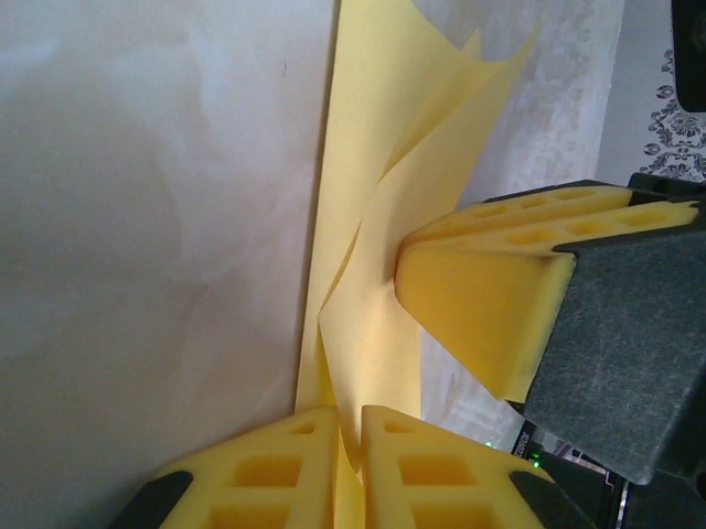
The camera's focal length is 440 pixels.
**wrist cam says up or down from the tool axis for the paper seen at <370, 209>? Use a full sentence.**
To point straight at the paper seen at <370, 209>, the robot's hand shifts in its camera picture up.

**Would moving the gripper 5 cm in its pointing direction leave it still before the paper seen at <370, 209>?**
No

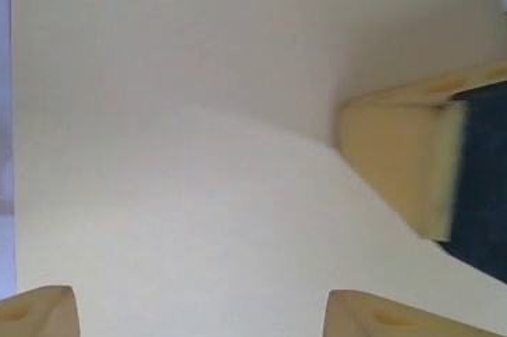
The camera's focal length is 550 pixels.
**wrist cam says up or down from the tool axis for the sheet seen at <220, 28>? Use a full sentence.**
To point straight at the sheet seen at <220, 28>, the robot's hand shifts in its camera picture up.

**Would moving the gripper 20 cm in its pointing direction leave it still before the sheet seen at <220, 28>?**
No

